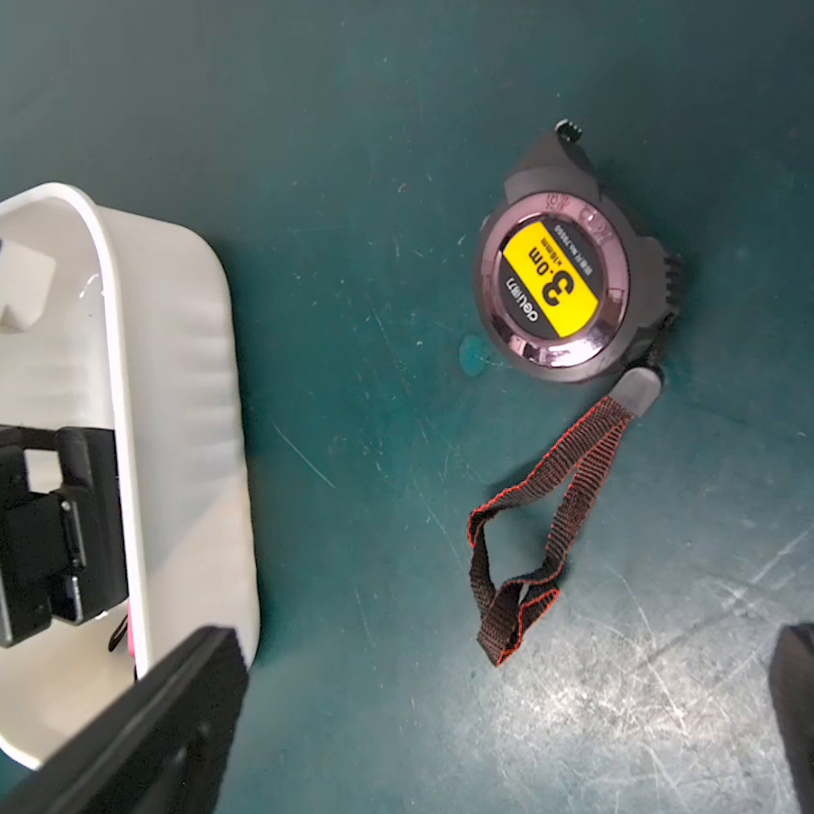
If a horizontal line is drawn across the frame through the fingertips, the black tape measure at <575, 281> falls above it.
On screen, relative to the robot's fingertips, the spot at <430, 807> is lower.
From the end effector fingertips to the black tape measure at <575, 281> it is 103 mm.
